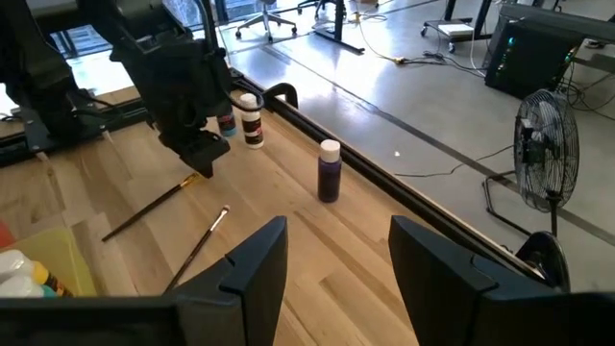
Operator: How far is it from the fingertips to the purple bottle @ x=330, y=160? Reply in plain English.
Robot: From the fingertips, the distance to the purple bottle @ x=330, y=160 comes to 322 millimetres.
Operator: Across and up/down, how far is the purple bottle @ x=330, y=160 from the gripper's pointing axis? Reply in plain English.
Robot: The in-plane displacement from the gripper axis to the purple bottle @ x=330, y=160 amounts to 11 millimetres to the right and 79 millimetres down.
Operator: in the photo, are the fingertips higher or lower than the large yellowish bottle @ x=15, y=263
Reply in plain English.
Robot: In the photo, the fingertips appear higher than the large yellowish bottle @ x=15, y=263.
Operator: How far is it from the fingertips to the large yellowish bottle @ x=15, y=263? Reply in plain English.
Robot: From the fingertips, the distance to the large yellowish bottle @ x=15, y=263 comes to 344 millimetres.
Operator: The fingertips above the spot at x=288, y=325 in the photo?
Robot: Yes.
